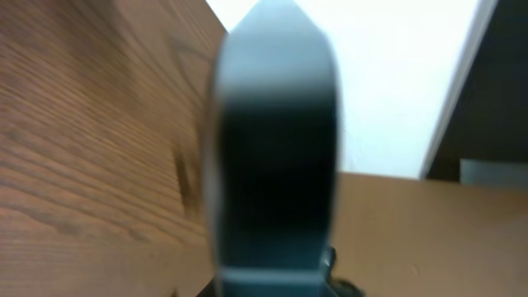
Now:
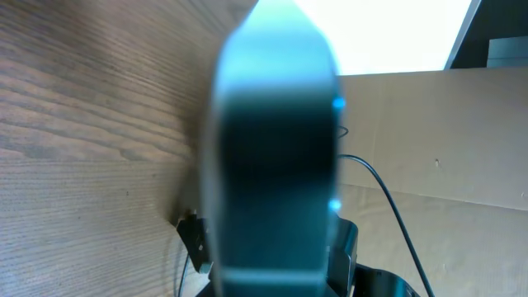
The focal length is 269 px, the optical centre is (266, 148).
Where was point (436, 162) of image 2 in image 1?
[416, 267]
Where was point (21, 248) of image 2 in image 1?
out of view
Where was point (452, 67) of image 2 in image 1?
[427, 178]
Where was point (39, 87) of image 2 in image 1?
[86, 175]
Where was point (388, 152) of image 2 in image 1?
[371, 251]
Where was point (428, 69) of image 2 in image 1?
[405, 175]
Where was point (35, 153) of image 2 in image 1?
[65, 229]
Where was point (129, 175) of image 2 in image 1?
[131, 254]
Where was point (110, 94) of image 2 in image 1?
[135, 182]
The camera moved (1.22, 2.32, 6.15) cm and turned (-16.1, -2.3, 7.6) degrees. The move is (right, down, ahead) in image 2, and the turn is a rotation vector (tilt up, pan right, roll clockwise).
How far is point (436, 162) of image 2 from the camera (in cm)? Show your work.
Same point in image 1: (416, 267)
Lens distortion: small
Corrected for the turn = (416, 267) rotated by (16.1, 2.3, -7.6) degrees = (428, 167)
Parallax in x = 428 - 436 = -8 px, too small to triangulate
Estimated depth ~ 86.3 cm
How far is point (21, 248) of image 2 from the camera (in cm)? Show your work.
Same point in image 1: out of view, so can't triangulate
Estimated depth ~ 21.4 cm
